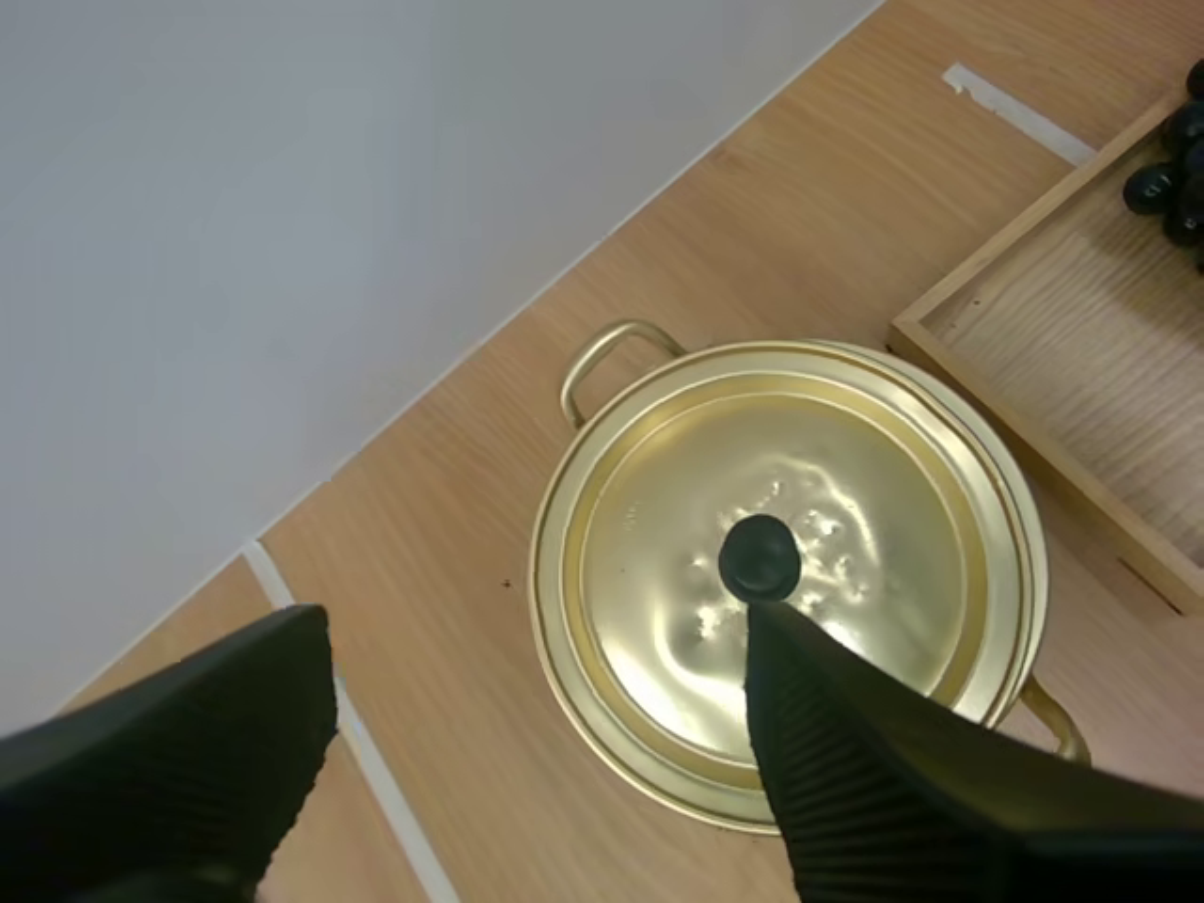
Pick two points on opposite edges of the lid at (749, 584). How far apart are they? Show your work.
True size ≈ 18.0 cm
Endpoints: (551, 684), (1010, 454)
Size in pixels = sqrt((1010 - 551)^2 + (684 - 454)^2) = 513 px
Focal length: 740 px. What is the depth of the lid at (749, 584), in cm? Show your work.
Distance = focal length * true size / size in pixels = 740 * 18.0 / 513 = 26.0 cm
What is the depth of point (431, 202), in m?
0.314
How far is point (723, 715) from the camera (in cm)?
24.8
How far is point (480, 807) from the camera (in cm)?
33.3
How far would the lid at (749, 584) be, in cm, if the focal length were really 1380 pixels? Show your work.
Distance = focal length * true size / size in pixels = 1380 * 18.0 / 513 = 48.4 cm
